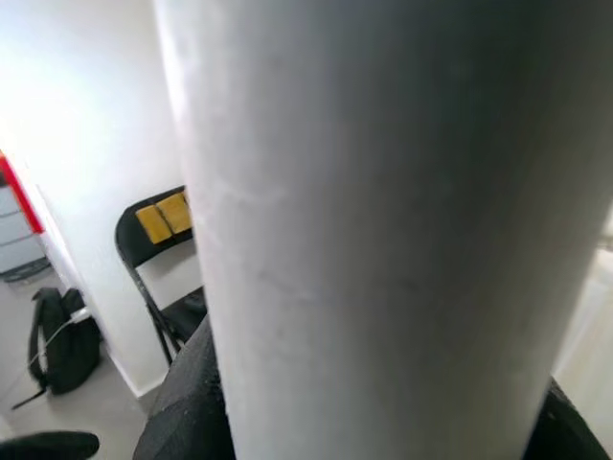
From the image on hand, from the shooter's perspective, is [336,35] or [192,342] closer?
[336,35]

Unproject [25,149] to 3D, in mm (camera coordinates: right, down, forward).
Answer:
(-661, -184, 920)

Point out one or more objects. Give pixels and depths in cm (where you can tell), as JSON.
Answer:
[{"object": "dark bag", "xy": [57, 341]}, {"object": "leg", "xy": [382, 219], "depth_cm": 4.5}]

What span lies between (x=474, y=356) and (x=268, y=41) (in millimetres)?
47

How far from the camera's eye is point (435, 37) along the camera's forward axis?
0.039 metres

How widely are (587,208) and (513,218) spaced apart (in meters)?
0.018

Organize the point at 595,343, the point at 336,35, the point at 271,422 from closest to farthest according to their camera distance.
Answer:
the point at 336,35 → the point at 271,422 → the point at 595,343

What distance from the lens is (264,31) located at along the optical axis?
41 mm

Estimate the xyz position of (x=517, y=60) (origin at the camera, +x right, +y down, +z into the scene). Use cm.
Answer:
(2.2, -1.7, 4.0)

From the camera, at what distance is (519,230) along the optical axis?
4.7cm

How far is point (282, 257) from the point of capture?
0.050 metres

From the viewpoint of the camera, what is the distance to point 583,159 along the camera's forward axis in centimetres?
4.7

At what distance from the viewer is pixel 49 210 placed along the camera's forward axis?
97.2 cm

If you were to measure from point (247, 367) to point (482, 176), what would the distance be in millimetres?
42

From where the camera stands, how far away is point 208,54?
0.045 metres

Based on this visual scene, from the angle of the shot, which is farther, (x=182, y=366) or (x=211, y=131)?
(x=182, y=366)

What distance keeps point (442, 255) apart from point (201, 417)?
0.151 ft

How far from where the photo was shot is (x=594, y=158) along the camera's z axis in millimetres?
48
